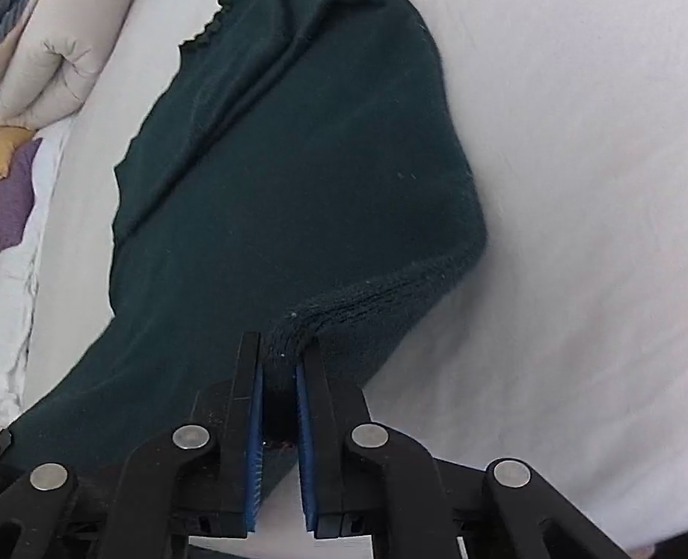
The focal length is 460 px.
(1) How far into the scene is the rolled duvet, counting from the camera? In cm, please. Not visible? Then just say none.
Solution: Estimated at 108.3 cm.
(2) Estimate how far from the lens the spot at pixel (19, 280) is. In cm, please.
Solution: Roughly 120.7 cm.
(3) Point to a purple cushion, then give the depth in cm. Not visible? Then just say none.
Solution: (3, 213), 131.0 cm
